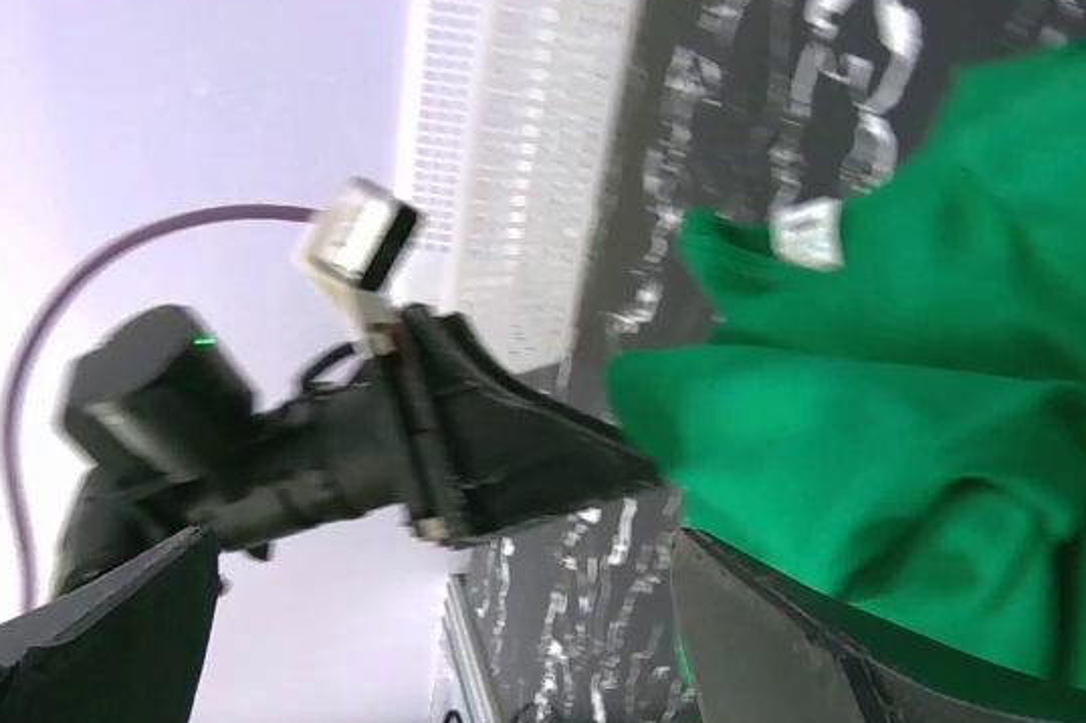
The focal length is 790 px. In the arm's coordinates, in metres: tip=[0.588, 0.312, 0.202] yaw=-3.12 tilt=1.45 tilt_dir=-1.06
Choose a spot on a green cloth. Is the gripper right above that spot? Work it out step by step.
Green cloth: at (877, 423)
Going straight down, the gripper lands at: (1065, 540)
Gap right in the image ≈ -0.015 m
Gap up in the image ≈ 0.030 m
Image right, in the arm's axes = (cos(yaw), sin(yaw)) = (cos(-3.12), sin(-3.12)) = (-1.000, -0.022)
Image up, in the arm's axes = (-sin(yaw), cos(yaw)) = (0.022, -1.000)
Move = gap right × image right + gap up × image up = -0.015 × (-1.000, -0.022) + 0.030 × (0.022, -1.000) = (0.016, -0.030) m
Target = tip + move = (0.588, 0.312) + (0.016, -0.030) = (0.604, 0.282) m
Distance to move = √(0.016² + (-0.030)²) = 0.034 m
Lined up (within 0.02 m)? 0.034 ≥ 0.02, so no
